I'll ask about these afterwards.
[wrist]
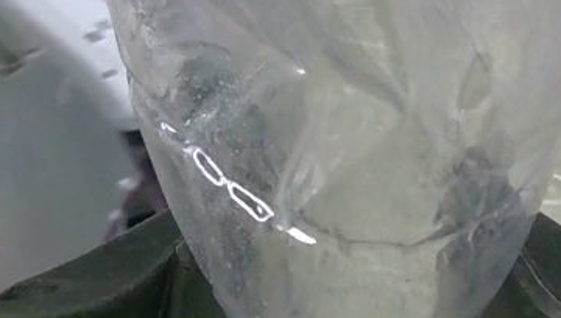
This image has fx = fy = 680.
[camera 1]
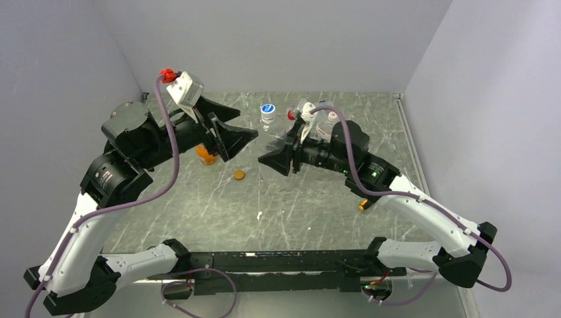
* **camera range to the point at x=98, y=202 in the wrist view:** 68.5 cm
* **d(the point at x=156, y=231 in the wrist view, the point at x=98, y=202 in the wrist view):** 60.2 cm
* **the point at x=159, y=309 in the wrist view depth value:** 8.3 cm
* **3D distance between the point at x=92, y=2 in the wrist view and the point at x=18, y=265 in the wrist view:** 30.4 cm
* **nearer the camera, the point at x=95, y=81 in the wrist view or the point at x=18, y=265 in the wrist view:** the point at x=95, y=81 in the wrist view
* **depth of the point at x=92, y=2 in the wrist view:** 47.8 cm
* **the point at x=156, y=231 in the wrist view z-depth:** 10.3 cm
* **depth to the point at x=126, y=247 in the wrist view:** 9.8 cm
